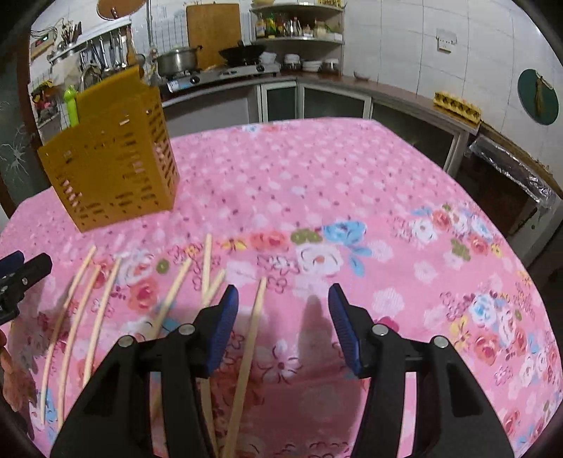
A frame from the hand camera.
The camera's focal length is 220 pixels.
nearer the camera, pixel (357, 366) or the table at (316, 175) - pixel (357, 366)
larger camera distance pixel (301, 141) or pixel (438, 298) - pixel (301, 141)
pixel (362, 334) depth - 7 cm
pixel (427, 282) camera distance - 15 cm
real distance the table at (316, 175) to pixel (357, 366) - 22 cm
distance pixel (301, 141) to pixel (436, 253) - 26 cm
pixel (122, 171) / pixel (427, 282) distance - 30 cm
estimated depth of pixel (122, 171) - 17 cm
